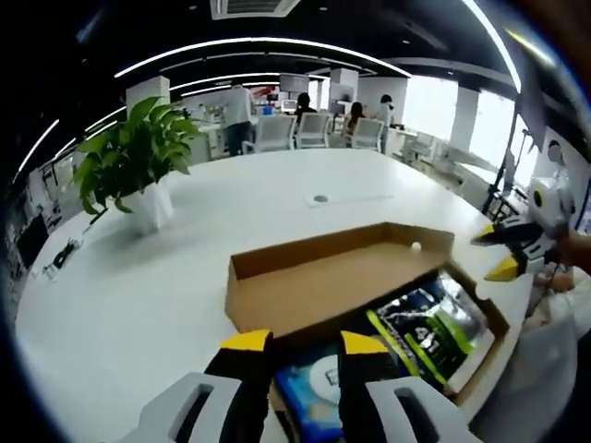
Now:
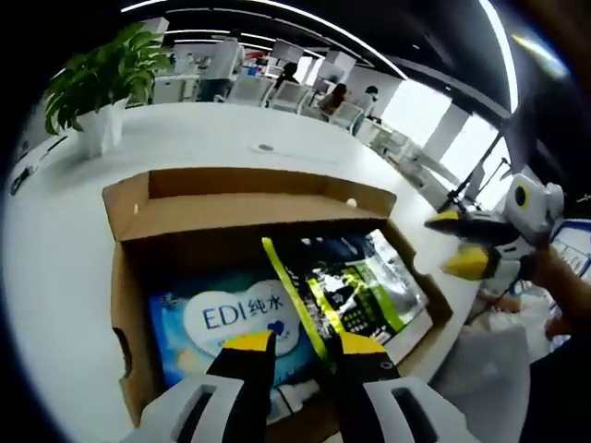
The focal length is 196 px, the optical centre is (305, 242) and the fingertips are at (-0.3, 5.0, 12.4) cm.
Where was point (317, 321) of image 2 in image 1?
[417, 366]
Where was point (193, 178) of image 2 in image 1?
[274, 255]
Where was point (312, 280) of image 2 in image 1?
[407, 334]
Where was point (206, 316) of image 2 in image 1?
[328, 376]
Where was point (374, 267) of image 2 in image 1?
[446, 306]
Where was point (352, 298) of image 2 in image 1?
[435, 340]
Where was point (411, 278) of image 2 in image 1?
[474, 306]
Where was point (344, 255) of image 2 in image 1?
[424, 304]
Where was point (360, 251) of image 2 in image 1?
[435, 297]
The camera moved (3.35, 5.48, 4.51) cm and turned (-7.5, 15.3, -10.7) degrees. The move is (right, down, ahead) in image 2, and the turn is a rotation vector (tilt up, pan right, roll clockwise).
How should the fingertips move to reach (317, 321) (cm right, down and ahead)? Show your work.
In image 1: (417, 366)
Lens distortion: too large to triangulate
Estimated depth ≈ 12.6 cm
Right of the camera ≈ 0.8 cm
Down from the camera ≈ 5.4 cm
Offset = (right, down, depth) − fingertips = (0.8, 5.4, 12.6) − (-0.3, 5.0, 12.4) = (1.1, 0.4, 0.2) cm
Between the fingers? yes
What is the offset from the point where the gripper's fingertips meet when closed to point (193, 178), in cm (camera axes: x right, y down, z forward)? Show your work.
In image 1: (274, 255)
Lens distortion: too large to triangulate
Estimated depth ≈ 22.9 cm
Right of the camera ≈ -15.6 cm
Down from the camera ≈ -8.9 cm
Offset = (right, down, depth) − fingertips = (-15.6, -8.9, 22.9) − (-0.3, 5.0, 12.4) = (-15.3, -13.9, 10.5) cm
Between the fingers? no
